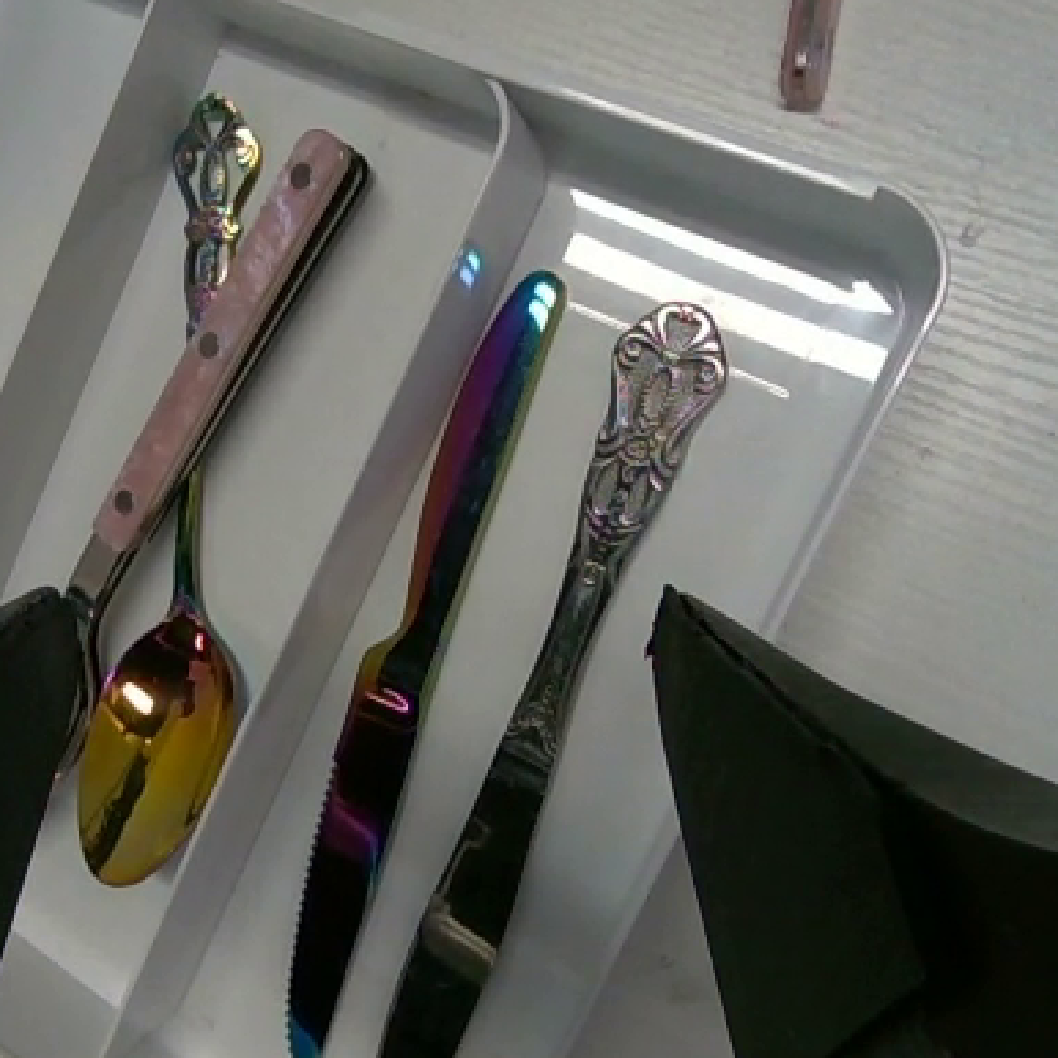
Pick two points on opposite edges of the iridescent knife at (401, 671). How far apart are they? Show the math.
Real span ~ 20.2 cm
Edge pixels: (288, 1024), (529, 275)
Apparent span = sqrt((529 - 288)**2 + (1024 - 275)**2) = 787 px
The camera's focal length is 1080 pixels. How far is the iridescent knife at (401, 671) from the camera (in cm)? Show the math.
Depth = focal length * real span / apparent span = 1080 * 20.2 / 787 = 27.7 cm
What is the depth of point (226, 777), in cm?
25.7
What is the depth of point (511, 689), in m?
0.26
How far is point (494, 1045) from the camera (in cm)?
26.4
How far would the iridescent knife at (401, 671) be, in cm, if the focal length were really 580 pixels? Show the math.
Depth = focal length * real span / apparent span = 580 * 20.2 / 787 = 14.9 cm
